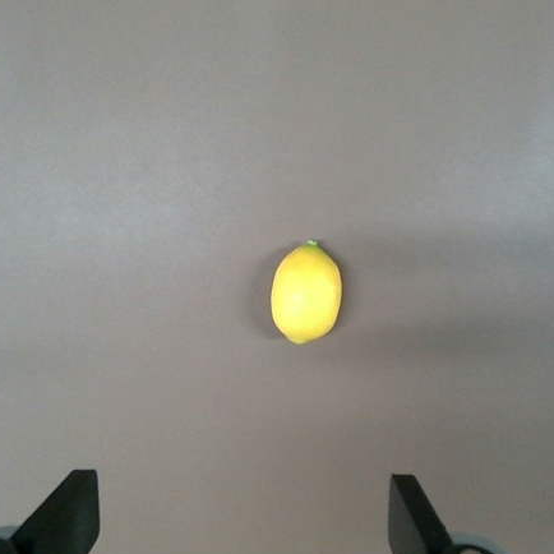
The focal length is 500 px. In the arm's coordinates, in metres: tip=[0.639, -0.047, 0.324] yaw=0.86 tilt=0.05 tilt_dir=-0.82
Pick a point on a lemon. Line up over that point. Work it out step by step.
Lemon: at (306, 287)
Spot straight below the gripper: (267, 329)
Offset right in the picture ≈ 0.037 m
Offset up in the picture ≈ 0.046 m
Picture right, in the arm's axes = (cos(yaw), sin(yaw)) = (cos(0.86), sin(0.86)) = (0.652, 0.758)
Picture up, in the arm's axes = (-sin(yaw), cos(yaw)) = (-0.758, 0.652)
Move = offset right · picture right + offset up · picture up = 0.037 · (0.652, 0.758) + 0.046 · (-0.758, 0.652) = (-0.011, 0.058) m
Target = tip + move = (0.639, -0.047) + (-0.011, 0.058) = (0.628, 0.011) m
Distance to move = √((-0.011)² + 0.058²) = 0.059 m
Lined up before the move (within 0.02 m)? 0.059 ≥ 0.02, so no
